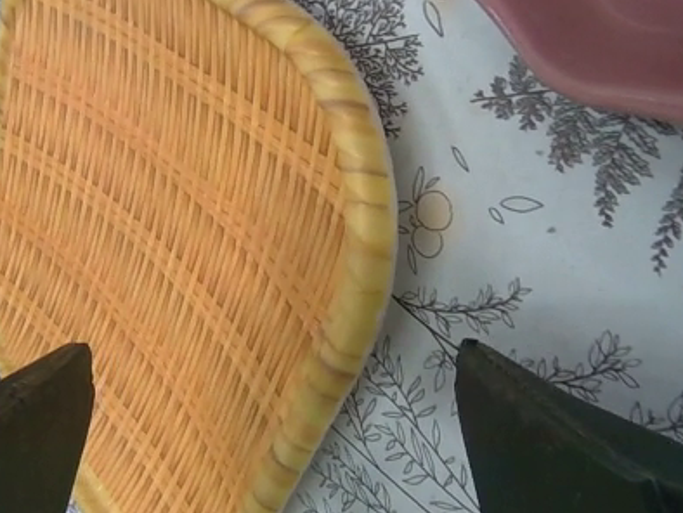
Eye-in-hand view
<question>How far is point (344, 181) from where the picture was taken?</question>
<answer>~15.3 cm</answer>
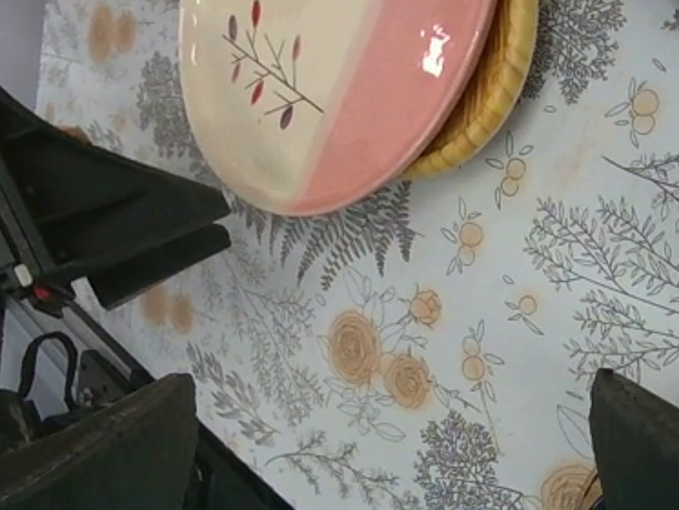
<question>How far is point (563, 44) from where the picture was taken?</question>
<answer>~28.6 cm</answer>
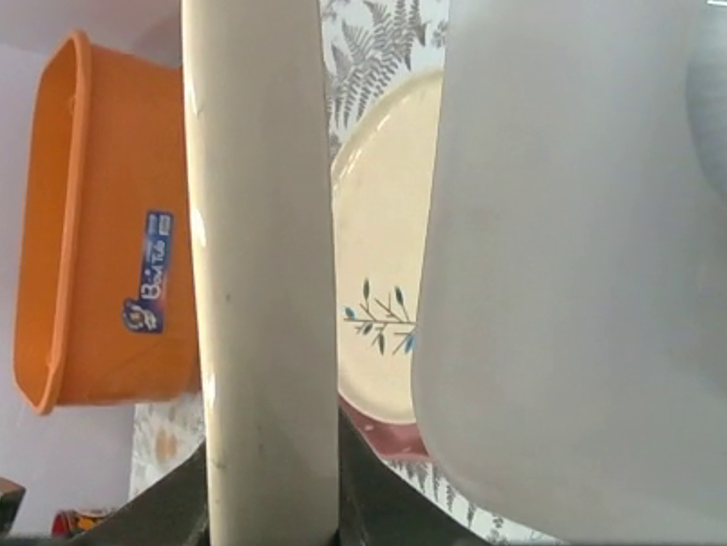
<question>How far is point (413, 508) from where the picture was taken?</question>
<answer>~8.6 cm</answer>
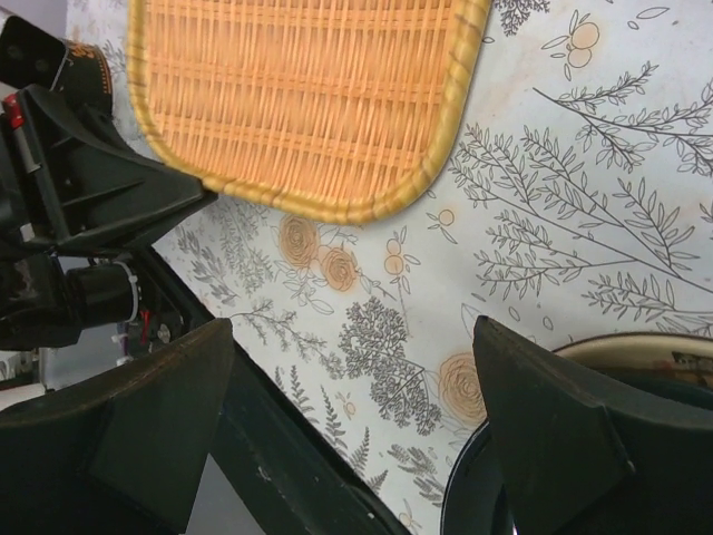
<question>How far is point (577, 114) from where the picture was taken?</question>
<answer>~17.5 cm</answer>
